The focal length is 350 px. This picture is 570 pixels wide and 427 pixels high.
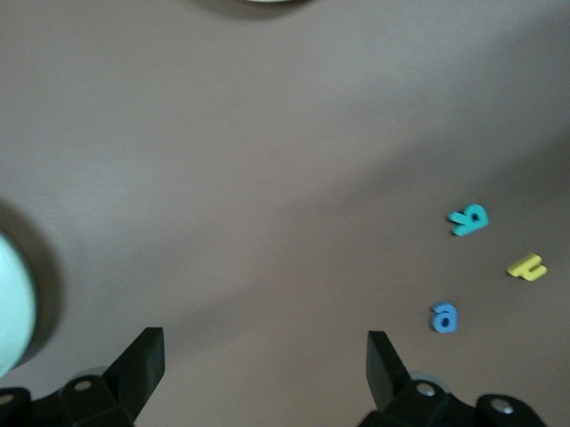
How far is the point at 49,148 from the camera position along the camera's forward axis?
31.3 centimetres

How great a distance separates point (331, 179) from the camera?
0.34 metres

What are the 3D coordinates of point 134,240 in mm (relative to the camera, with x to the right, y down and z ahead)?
(-150, 23, 335)

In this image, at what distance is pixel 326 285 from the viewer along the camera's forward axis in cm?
35.8

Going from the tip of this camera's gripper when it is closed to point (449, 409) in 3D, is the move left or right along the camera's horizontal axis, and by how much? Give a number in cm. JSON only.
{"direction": "right", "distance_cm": 5.8}

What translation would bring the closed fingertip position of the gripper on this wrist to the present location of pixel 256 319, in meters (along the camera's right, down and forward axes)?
(-0.023, 0.045, 0.196)

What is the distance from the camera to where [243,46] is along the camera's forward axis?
30.8cm

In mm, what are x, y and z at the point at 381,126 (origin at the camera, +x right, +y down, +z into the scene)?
(90, -87, 331)

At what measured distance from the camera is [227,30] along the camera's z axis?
1.000 feet

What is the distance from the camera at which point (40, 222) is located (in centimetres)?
32.5

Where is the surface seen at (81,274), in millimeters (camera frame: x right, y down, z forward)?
(-203, 56, 337)

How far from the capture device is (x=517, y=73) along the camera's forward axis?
0.33 meters

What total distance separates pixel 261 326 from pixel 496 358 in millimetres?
271

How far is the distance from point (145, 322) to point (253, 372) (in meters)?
0.12

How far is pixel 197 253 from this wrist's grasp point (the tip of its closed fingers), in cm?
19.6

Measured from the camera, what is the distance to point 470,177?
347mm

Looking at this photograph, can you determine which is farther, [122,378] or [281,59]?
[281,59]

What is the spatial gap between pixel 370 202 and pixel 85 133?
0.28 metres

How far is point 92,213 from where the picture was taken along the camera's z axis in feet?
1.07

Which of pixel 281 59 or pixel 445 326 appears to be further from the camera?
pixel 445 326

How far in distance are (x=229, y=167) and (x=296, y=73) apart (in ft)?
0.35

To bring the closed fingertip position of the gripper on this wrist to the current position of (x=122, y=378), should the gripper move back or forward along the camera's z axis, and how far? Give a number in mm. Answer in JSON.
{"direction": "back", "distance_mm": 50}

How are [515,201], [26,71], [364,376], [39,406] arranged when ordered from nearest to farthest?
[39,406] → [26,71] → [515,201] → [364,376]

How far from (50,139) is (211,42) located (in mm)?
171

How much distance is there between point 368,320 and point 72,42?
0.39m

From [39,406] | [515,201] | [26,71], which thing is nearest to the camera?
[39,406]

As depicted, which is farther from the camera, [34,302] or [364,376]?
[364,376]
